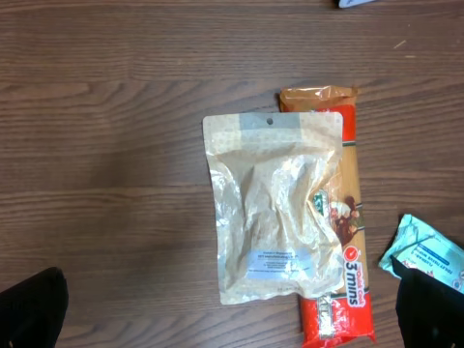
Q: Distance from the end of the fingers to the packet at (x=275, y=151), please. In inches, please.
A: 11.3 inches
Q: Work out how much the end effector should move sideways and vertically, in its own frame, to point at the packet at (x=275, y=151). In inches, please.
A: right by 2.2 inches, then down by 2.6 inches
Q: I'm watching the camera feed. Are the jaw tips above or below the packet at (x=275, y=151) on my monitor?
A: below
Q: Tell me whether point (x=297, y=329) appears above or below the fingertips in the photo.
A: below
